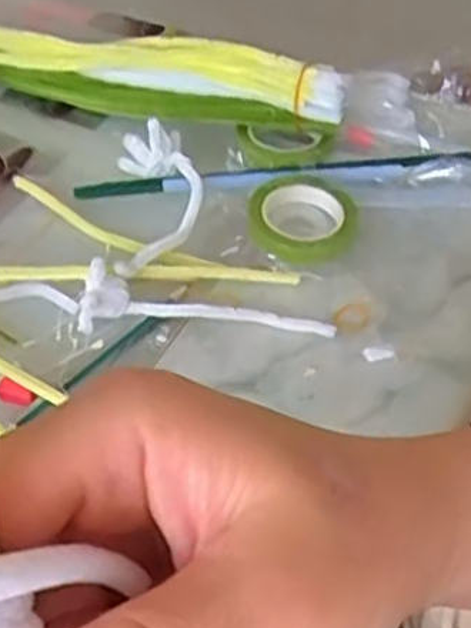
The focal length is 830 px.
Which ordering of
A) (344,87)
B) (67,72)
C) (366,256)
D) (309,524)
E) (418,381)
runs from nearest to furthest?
(309,524)
(418,381)
(366,256)
(344,87)
(67,72)

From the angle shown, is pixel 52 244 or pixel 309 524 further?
pixel 52 244

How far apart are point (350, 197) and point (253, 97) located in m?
0.100

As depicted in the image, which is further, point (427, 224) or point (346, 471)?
point (427, 224)

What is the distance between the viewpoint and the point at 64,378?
424mm

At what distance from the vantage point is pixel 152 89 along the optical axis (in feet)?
1.859

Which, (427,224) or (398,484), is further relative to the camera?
(427,224)

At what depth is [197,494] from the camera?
155mm

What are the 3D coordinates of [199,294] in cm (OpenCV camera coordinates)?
(-2.1, -1.0, 47.3)

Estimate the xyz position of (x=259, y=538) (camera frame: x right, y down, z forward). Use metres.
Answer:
(0.004, 0.041, 0.147)

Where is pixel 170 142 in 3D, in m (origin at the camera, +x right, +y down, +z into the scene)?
(-0.040, -0.106, 0.532)

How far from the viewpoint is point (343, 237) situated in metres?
0.479

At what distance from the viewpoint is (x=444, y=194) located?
52.5 cm

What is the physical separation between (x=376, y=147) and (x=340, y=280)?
136 millimetres

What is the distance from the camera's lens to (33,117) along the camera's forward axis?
0.603 meters

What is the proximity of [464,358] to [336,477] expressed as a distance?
0.958 feet

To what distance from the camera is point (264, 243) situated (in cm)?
48.3

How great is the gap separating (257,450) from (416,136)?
17.97 inches

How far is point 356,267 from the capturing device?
18.42 inches

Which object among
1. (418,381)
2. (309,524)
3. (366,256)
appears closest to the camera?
(309,524)

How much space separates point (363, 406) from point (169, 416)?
27.0 centimetres

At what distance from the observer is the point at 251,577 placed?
0.141 m
